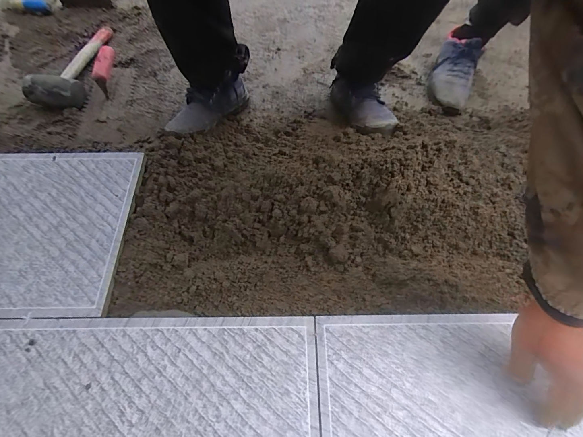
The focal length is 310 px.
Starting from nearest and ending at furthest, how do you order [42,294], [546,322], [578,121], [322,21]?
1. [578,121]
2. [546,322]
3. [42,294]
4. [322,21]

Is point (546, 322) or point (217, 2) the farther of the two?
point (217, 2)

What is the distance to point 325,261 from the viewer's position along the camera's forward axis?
0.505 metres

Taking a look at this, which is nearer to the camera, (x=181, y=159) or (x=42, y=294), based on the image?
(x=42, y=294)

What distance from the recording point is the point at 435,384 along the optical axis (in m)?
0.395

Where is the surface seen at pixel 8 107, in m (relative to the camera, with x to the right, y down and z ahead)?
(-0.717, -0.280, 0.781)

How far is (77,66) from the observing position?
0.825m

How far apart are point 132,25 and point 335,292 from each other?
1.037 m

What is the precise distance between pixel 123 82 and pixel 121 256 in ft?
1.921

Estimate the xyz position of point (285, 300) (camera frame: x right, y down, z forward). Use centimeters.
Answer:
(-1.0, 12.3, 46.5)

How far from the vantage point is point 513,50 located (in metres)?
0.986

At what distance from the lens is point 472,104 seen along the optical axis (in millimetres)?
861

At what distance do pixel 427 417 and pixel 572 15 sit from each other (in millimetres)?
414

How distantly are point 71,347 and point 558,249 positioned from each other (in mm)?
569

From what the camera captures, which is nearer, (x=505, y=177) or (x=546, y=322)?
(x=546, y=322)

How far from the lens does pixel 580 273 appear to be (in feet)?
0.893

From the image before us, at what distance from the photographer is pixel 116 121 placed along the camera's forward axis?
768 millimetres

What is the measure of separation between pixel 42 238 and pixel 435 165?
0.665 meters

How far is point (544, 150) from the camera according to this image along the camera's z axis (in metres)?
0.259

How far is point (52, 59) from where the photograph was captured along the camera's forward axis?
2.853 feet

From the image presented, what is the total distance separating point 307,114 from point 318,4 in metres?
0.541

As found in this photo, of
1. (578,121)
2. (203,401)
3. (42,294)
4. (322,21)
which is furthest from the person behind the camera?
(322,21)

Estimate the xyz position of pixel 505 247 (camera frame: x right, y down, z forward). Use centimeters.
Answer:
(35.9, 5.0, 52.6)
